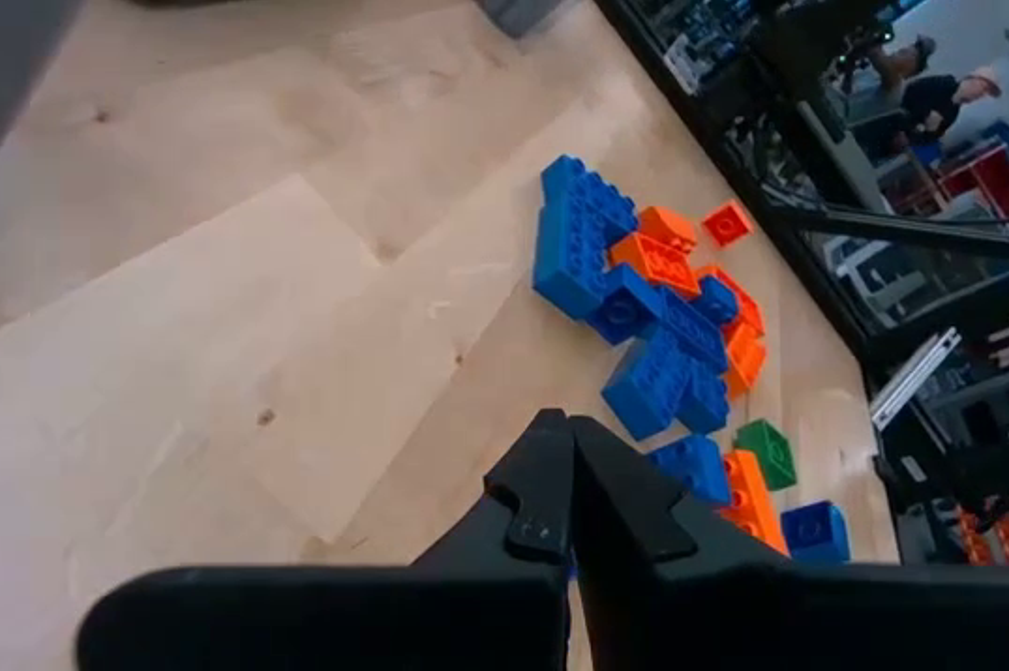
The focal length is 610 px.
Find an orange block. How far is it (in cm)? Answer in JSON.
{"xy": [657, 261], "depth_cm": 37.4}
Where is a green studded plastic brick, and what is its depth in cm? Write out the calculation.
Position in the image: (754, 435)
Edges: (746, 423), (793, 484)
Size in pixels = sqrt((793 - 746)**2 + (484 - 423)**2) = 77 px
Real size ~ 4.5 cm
Distance = focal length * real size / size in pixels = 610 * 4.5 / 77 = 35.6 cm
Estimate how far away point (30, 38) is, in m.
0.10
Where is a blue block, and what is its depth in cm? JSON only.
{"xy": [646, 387], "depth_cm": 29.4}
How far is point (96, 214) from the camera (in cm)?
16.4
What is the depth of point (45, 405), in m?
0.14
